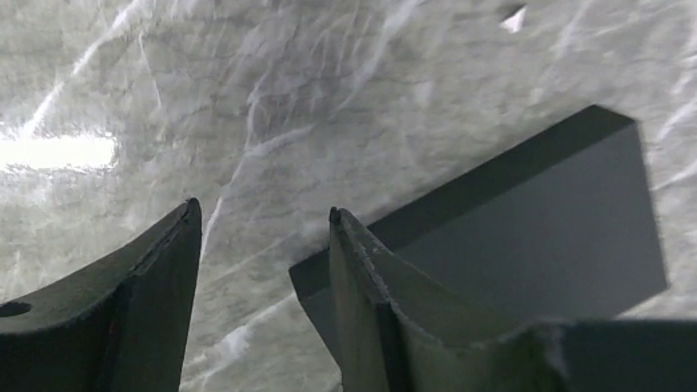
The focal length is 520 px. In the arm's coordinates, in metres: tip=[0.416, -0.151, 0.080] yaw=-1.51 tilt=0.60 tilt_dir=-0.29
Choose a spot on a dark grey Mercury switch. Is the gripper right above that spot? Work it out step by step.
Dark grey Mercury switch: at (544, 232)
Where the gripper would land: (235, 148)
Gap right in the picture ≈ 0.129 m
Gap up in the picture ≈ -0.038 m
Picture right, in the arm's axes = (cos(yaw), sin(yaw)) = (cos(-1.51), sin(-1.51)) = (0.061, -0.998)
Picture up, in the arm's axes = (-sin(yaw), cos(yaw)) = (0.998, 0.061)
Move = gap right × picture right + gap up × picture up = 0.129 × (0.061, -0.998) + (-0.038) × (0.998, 0.061) = (-0.030, -0.131) m
Goal = tip + move = (0.416, -0.151) + (-0.030, -0.131) = (0.386, -0.282) m
Length of the move = √((-0.030)² + (-0.131)²) = 0.134 m
Lined up (within 0.02 m)? 0.134 ≥ 0.02, so no
